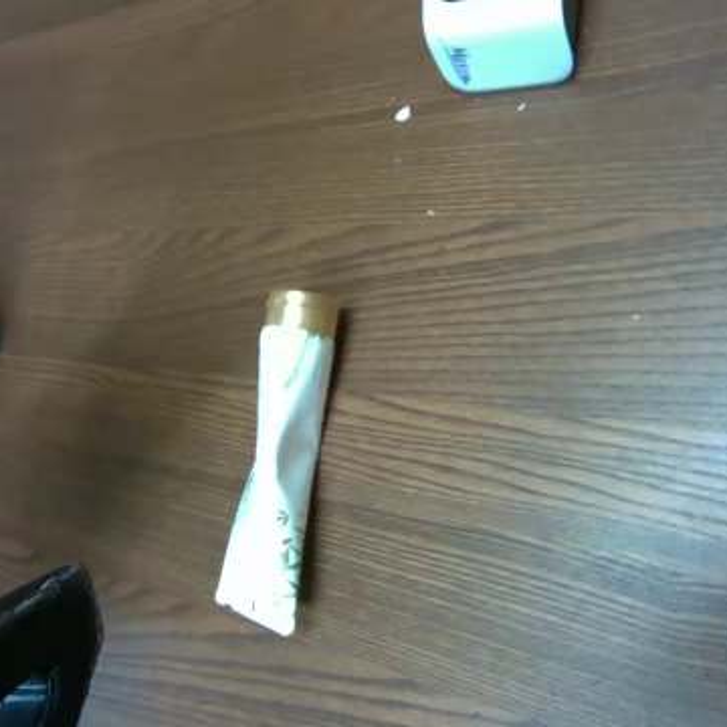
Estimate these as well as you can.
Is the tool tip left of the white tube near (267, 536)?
no
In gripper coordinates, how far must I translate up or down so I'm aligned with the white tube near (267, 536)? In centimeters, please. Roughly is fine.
20 centimetres down
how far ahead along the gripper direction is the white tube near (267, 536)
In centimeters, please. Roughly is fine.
about 25 centimetres
